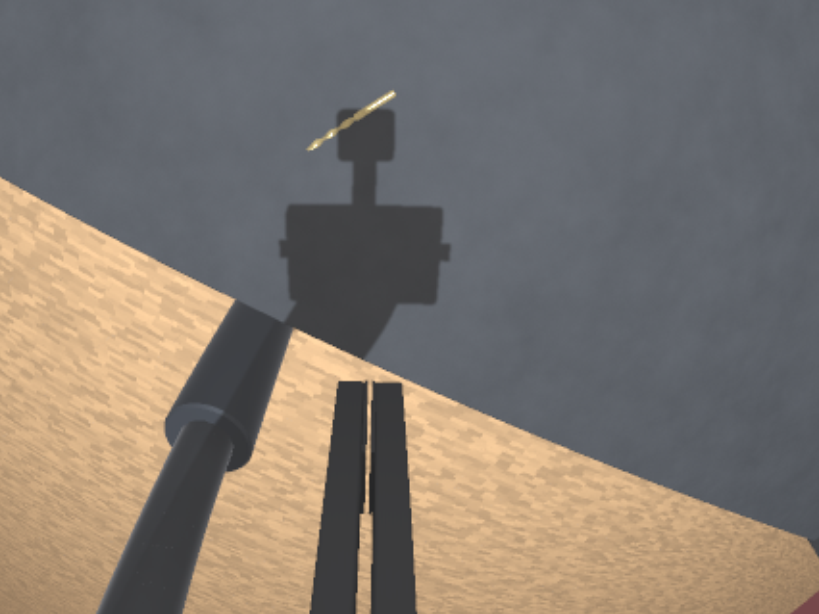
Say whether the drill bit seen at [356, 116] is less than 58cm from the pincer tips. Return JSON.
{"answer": true}
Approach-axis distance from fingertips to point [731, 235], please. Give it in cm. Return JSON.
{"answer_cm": 25.1}
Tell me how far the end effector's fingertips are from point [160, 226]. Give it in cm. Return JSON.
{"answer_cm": 31.0}
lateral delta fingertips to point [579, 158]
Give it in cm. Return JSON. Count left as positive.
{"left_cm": -15.1}
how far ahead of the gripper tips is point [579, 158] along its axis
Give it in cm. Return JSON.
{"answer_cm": 25.2}
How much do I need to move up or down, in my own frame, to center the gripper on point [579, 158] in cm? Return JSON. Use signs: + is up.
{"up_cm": 2.5}
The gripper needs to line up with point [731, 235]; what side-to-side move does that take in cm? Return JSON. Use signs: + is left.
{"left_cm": -31.5}
